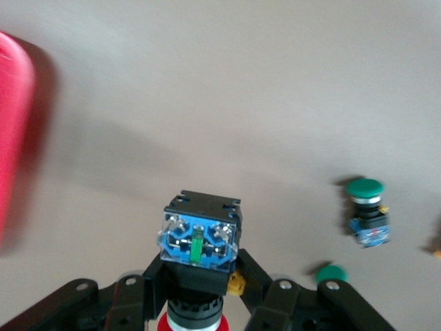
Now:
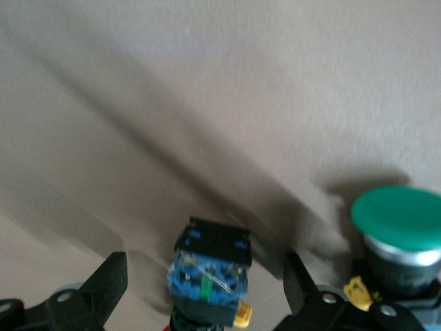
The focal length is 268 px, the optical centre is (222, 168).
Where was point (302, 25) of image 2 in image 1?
[278, 238]
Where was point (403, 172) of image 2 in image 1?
[327, 261]
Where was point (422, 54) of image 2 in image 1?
[315, 233]
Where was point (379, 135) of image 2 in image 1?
[314, 255]
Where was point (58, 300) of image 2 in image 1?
on the gripper
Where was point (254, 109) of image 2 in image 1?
[274, 263]
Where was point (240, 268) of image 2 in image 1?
moved
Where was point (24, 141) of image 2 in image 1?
hidden
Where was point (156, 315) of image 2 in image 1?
out of view
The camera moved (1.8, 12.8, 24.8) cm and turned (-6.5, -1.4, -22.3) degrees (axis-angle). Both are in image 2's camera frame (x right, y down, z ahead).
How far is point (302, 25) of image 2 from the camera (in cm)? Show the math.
In image 1: (278, 238)
Lens distortion: small
Without the rotation = (278, 238) rotated by (6.5, 1.4, 22.3) degrees = (259, 224)
Parallax in y = 224 - 25 = 199 px
Pixels from centre = 224 - 168 = 56 px
Depth = (focal length * move down - pixels from centre * move ahead) / parallax = (268 * 12.8 - 56 * 24.8) / 199 = (3430.4 - 1388.8) / 199 = 2041.6 / 199 = 10.3 cm
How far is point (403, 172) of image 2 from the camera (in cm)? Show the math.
In image 1: (327, 261)
Lens distortion: small
Without the rotation = (327, 261) rotated by (6.5, 1.4, 22.3) degrees = (294, 262)
Parallax in x = 294 - 403 = -109 px
Pixels from centre = 294 - 222 = 72 px
Depth = (focal length * move right - pixels from centre * move ahead) / parallax = (268 * 1.8 - 72 * 24.8) / (-109) = (482.4 - 1785.6) / (-109) = -1303.2 / (-109) = 12.0 cm
